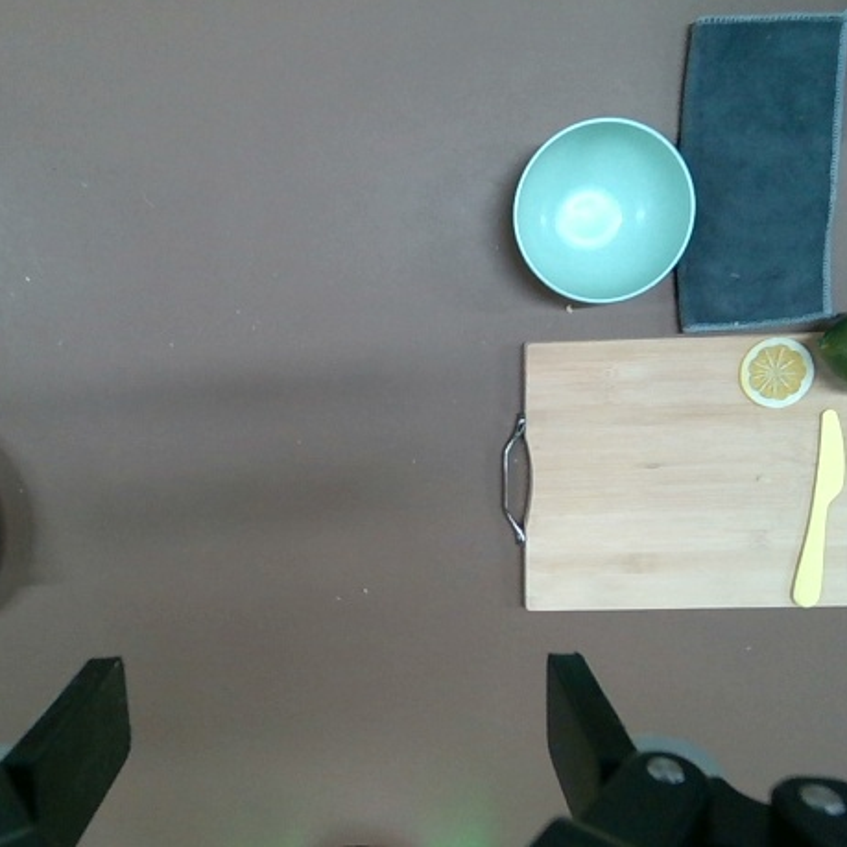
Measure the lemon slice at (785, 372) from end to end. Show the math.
True size ≈ 5.8 cm
Edges: (740, 372), (812, 372)
Size in pixels = 812 - 740 = 72 px
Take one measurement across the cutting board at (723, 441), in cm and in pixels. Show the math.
True size ≈ 23.6 cm
Edges: (722, 337), (727, 606)
Size in pixels = √((727 - 722)² + (606 - 337)²) = 269 px
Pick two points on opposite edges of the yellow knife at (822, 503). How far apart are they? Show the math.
True size ≈ 16.6 cm
Edges: (805, 606), (837, 417)
Size in pixels = √((837 - 805)² + (606 - 417)²) = 192 px
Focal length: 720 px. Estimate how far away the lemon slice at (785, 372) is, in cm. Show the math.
Depth = focal length · true size / size in pixels = 720 · 5.8 / 72 = 58.0 cm
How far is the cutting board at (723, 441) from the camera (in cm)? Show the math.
Depth = focal length · true size / size in pixels = 720 · 23.6 / 269 = 63.2 cm
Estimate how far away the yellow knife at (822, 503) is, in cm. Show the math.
Depth = focal length · true size / size in pixels = 720 · 16.6 / 192 = 62.3 cm
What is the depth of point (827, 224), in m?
0.57
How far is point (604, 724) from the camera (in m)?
0.12
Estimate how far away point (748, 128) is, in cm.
55.6
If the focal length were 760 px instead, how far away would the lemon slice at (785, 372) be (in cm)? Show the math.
Depth = focal length · true size / size in pixels = 760 · 5.8 / 72 = 61.2 cm
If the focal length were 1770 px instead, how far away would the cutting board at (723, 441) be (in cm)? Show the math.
Depth = focal length · true size / size in pixels = 1770 · 23.6 / 269 = 155.3 cm
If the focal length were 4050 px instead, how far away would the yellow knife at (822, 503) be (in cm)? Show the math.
Depth = focal length · true size / size in pixels = 4050 · 16.6 / 192 = 350.2 cm
